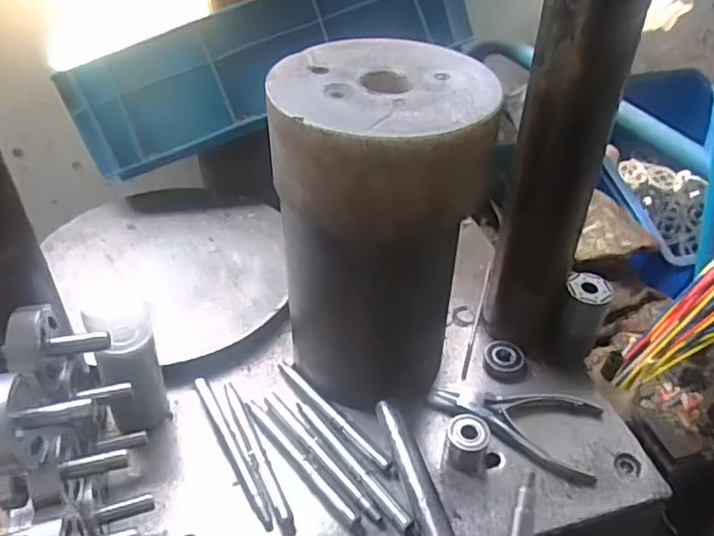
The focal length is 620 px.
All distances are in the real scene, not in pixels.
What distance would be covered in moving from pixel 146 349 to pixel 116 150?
0.289 metres

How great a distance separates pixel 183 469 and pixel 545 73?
385 mm

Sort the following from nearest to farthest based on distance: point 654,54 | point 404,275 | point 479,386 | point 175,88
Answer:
point 404,275, point 479,386, point 175,88, point 654,54

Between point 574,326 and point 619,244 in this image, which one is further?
point 619,244

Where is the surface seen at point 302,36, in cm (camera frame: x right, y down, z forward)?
(-5.6, -24.2, 65.2)

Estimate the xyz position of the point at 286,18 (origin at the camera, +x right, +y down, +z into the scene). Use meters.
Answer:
(-0.073, -0.259, 0.648)

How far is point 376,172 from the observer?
35.1cm

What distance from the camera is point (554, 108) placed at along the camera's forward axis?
42.9 cm

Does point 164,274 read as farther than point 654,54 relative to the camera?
No

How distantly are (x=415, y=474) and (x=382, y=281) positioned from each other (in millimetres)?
143

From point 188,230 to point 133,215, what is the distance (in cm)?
7.2

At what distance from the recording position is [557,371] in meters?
0.540

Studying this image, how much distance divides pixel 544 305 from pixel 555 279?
2.5 cm

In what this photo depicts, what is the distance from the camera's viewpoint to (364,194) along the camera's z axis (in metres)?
0.362

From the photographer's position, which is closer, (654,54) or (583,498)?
(583,498)

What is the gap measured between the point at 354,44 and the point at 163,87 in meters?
0.284

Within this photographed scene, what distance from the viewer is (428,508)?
423 mm

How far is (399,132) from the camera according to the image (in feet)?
1.122

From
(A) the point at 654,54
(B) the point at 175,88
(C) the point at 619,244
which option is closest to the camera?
(B) the point at 175,88

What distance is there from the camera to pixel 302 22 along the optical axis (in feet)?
2.136

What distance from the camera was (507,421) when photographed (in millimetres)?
487

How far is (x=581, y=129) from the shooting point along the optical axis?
44.0 cm

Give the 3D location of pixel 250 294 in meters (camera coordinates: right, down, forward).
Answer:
(-0.099, 0.025, 0.584)
